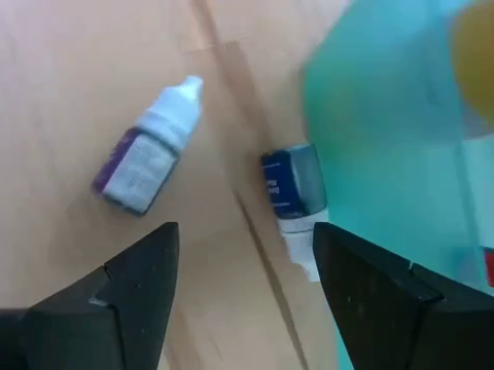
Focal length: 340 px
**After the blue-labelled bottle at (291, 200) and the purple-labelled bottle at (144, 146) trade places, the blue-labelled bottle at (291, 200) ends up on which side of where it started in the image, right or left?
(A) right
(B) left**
B

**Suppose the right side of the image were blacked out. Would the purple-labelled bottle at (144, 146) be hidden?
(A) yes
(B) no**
B

